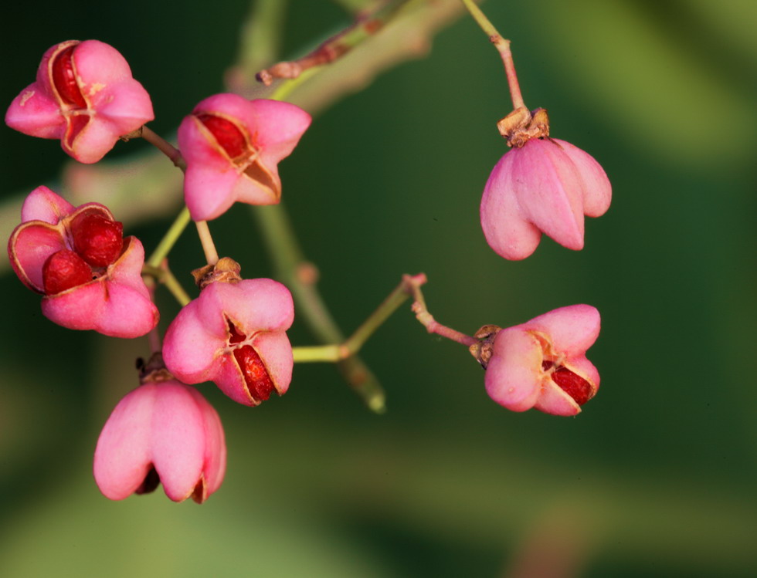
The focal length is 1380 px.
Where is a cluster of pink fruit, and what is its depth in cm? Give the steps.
Location: (237, 304)
Edges: (10, 244), (594, 309)
Size in the image = √((594 − 10)² + (309 − 244)²) = 588 px
Real size ≈ 5.2 cm
Distance from the camera = focal length × real size / size in the image = 1380 × 5.2 / 588 = 12.2 cm
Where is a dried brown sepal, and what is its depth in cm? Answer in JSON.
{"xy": [524, 126], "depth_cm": 12.8}
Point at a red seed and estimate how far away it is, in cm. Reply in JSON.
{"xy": [67, 79], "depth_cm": 12.2}
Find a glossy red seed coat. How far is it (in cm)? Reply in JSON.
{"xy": [251, 366], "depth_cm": 12.0}
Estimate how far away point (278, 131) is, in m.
0.120
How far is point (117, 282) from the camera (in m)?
0.122
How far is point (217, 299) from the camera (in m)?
0.120
